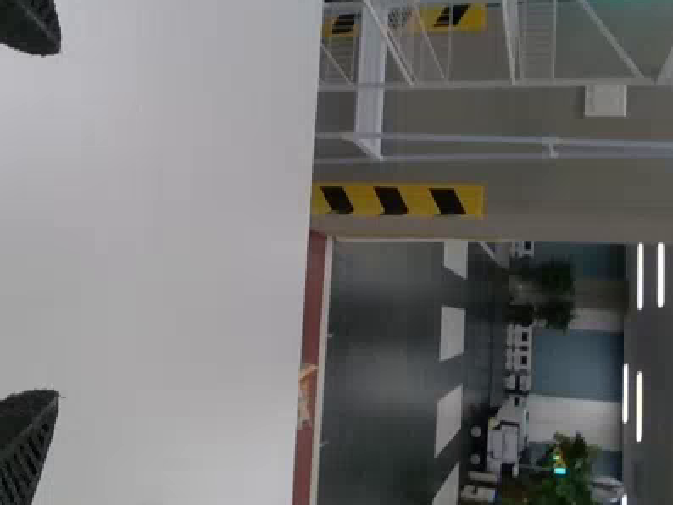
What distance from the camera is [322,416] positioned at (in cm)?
333.8

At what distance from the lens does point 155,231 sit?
367 mm

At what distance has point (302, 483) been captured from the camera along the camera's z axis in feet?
9.80

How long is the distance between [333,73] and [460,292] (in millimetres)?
6013

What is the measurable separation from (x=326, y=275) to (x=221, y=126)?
279.4 cm

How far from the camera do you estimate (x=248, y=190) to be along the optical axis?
0.48 m

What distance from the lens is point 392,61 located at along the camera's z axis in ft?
7.55

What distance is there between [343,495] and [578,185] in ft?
7.68

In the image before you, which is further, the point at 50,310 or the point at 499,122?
the point at 499,122

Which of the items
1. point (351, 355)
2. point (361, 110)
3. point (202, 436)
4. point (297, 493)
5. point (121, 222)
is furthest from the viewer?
point (351, 355)

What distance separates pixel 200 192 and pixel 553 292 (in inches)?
499.79

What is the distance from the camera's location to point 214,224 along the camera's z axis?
432 mm

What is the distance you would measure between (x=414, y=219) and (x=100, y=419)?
82.39 inches

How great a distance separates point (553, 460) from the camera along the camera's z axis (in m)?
9.90

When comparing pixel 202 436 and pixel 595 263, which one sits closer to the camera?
pixel 202 436

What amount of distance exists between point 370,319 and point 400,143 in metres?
2.07

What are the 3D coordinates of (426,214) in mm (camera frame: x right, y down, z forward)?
(297, -128, 2213)

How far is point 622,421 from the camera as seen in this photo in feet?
38.08

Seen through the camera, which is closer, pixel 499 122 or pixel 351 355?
pixel 499 122

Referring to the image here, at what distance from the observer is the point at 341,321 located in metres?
3.58

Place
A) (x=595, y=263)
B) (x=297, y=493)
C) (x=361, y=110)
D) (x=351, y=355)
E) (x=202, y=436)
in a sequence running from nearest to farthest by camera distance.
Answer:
(x=202, y=436)
(x=361, y=110)
(x=297, y=493)
(x=351, y=355)
(x=595, y=263)

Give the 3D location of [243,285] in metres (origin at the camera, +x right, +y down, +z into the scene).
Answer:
(-0.066, 0.023, 0.474)

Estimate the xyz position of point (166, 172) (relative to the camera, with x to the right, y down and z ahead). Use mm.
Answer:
(-96, -46, 375)
